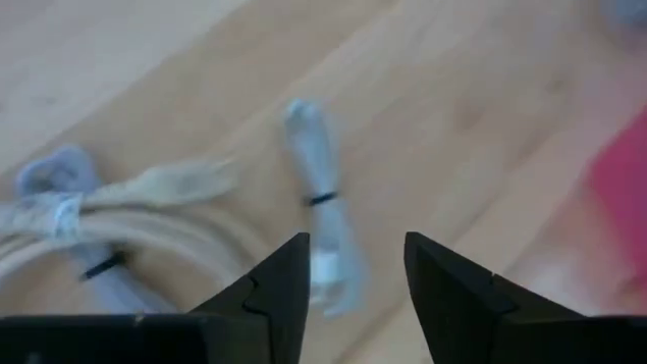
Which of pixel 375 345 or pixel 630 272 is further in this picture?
pixel 630 272

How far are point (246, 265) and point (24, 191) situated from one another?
0.098m

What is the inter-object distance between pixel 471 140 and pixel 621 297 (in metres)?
0.190

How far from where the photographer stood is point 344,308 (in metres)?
0.183

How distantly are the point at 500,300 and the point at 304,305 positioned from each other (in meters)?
0.049

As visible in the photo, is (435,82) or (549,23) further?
(549,23)

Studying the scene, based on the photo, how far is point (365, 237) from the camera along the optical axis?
0.199 metres

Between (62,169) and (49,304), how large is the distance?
0.066m

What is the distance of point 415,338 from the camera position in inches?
8.20

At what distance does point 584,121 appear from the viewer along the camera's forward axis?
248 mm

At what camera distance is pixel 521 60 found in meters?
0.231

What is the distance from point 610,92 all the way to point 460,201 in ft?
0.535

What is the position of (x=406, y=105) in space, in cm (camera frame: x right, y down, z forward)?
(5.2, -4.8, 20.6)

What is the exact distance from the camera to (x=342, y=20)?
0.195 meters

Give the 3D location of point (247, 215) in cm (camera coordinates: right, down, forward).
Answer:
(-4.2, 1.8, 18.0)

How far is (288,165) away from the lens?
18.6cm

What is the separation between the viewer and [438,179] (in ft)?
0.699

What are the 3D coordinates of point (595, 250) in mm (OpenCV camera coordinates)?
(212, 53, 252)

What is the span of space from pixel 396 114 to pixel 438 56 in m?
0.050

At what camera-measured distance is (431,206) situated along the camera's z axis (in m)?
0.212

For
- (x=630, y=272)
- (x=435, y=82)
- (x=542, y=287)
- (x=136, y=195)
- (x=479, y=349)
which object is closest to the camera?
(x=479, y=349)

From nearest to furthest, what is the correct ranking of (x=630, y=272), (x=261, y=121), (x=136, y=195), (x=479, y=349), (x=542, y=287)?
1. (x=479, y=349)
2. (x=136, y=195)
3. (x=261, y=121)
4. (x=542, y=287)
5. (x=630, y=272)

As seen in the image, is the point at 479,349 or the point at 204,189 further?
the point at 204,189
